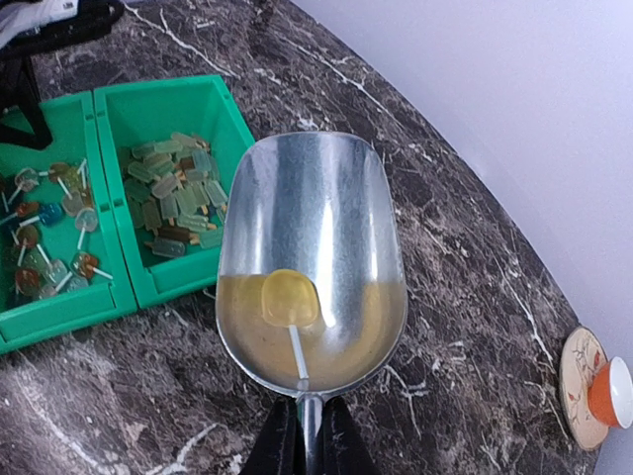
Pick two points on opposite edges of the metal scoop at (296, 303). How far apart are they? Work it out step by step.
Actual span ≈ 5.5 cm
Endpoints: (217, 303), (406, 303)
Span in the image = 406 - 217 = 189 px
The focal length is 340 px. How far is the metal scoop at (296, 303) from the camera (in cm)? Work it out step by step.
Depth = focal length × actual span / span in the image = 340 × 5.5 / 189 = 9.9 cm
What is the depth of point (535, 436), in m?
0.313
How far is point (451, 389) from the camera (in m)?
0.308
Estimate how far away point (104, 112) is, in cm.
22.4
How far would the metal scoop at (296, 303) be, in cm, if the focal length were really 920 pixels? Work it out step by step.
Depth = focal length × actual span / span in the image = 920 × 5.5 / 189 = 26.8 cm
